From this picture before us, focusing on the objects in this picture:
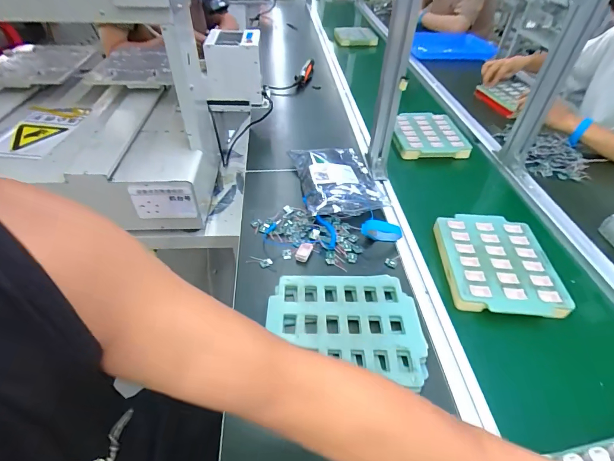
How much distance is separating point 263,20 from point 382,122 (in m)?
1.796

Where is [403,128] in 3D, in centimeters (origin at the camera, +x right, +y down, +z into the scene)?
(27.6, -29.2, 96.6)

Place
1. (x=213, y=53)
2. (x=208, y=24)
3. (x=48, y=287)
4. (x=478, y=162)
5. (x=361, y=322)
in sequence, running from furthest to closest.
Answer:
(x=208, y=24) → (x=478, y=162) → (x=213, y=53) → (x=361, y=322) → (x=48, y=287)

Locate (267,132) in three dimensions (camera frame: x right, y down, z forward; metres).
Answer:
(-0.116, -0.289, 0.994)

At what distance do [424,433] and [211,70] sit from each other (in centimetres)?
83.6

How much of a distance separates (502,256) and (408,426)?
44.8cm

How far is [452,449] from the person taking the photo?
0.908 feet

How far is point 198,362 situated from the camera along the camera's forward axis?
0.758 ft

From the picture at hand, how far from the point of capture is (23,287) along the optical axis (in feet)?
0.546

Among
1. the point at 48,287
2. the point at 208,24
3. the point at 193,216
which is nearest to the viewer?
the point at 48,287

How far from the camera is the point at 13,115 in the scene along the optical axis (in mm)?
835

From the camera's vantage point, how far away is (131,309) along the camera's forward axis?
0.204 metres

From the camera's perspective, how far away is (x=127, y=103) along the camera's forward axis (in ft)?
2.942

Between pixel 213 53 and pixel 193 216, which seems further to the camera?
pixel 213 53

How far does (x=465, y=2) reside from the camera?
1705 millimetres

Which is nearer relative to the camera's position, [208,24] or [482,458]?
[482,458]

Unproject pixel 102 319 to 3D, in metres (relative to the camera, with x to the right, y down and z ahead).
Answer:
(-0.118, 0.051, 0.194)

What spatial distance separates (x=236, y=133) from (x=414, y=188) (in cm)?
53.7

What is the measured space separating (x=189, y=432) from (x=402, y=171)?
770 mm

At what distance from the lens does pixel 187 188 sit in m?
0.672

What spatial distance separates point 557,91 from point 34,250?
92.7cm

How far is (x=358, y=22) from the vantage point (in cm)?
220.4

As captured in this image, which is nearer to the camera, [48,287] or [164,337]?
[48,287]
